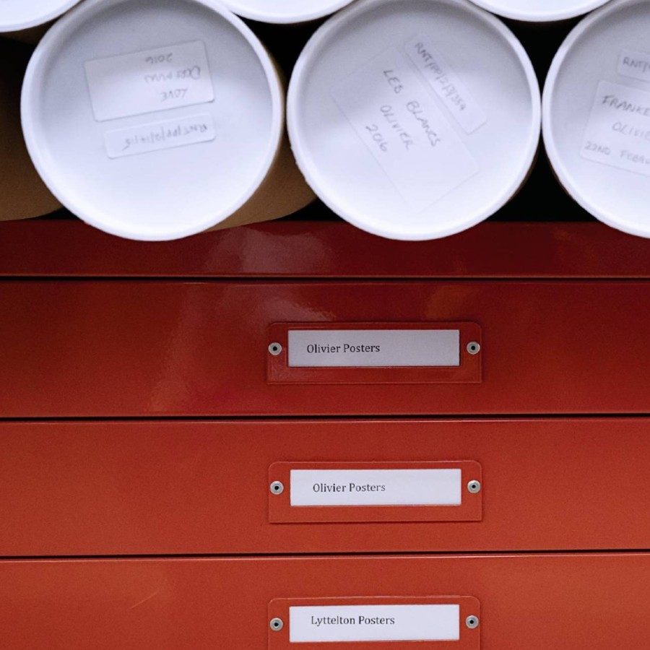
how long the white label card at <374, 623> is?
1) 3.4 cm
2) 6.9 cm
2

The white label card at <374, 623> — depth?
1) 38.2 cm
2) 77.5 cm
1

